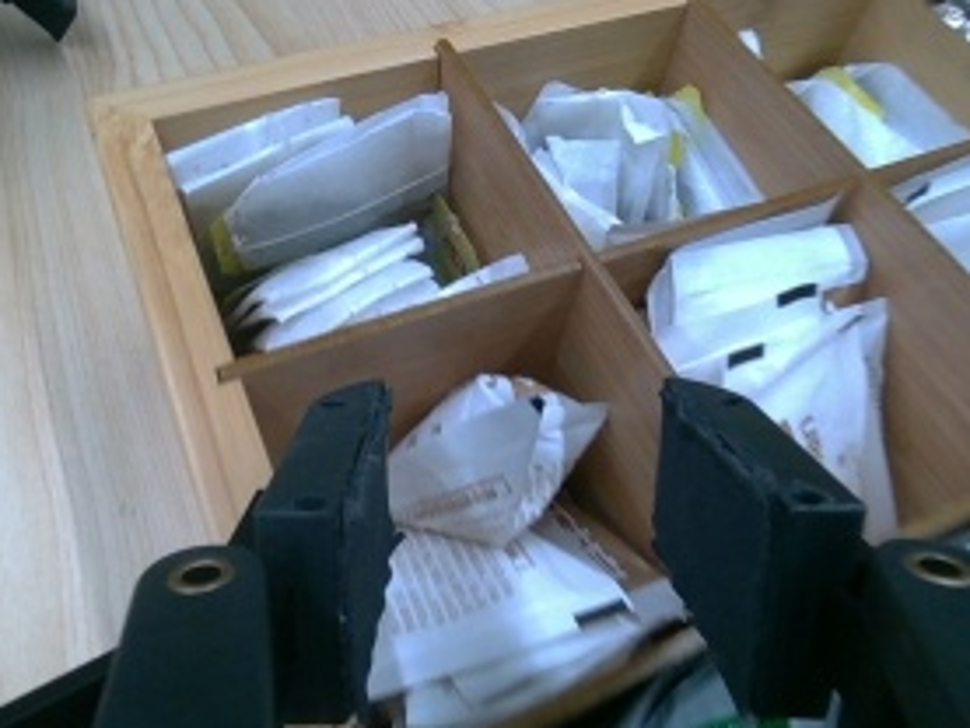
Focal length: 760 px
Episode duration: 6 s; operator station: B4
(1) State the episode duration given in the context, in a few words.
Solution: 6 seconds
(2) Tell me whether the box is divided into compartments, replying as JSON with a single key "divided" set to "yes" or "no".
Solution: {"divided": "yes"}
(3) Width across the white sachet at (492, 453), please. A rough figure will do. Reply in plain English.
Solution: Best guess: 1 in.
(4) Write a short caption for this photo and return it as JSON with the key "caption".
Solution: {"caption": "A black gripper over a wooden box of white packets"}
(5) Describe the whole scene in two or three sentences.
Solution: A wooden box split into several compartments sits on a light wood-grain surface, holding mostly white paper packets, some with yellow or black markings. Two black gripper jaws reach in from the bottom of the view, on either side of a crumpled packet in the nearest compartment.
